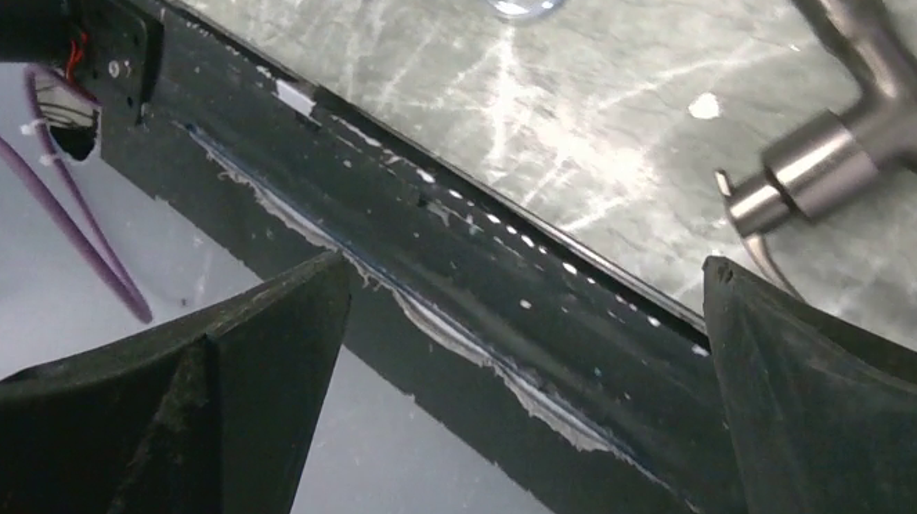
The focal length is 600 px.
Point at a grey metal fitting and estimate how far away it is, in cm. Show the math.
Location: (876, 126)
Edges: (727, 213), (909, 51)
Size in the image = sqrt((909 - 727)**2 + (213 - 51)**2) = 244 px
Actual size ~ 6.9 cm
Depth = focal length * actual size / size in the image = 600 * 6.9 / 244 = 17.0 cm
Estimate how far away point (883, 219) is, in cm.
19.6
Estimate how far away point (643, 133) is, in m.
0.23
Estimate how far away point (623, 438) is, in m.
0.26
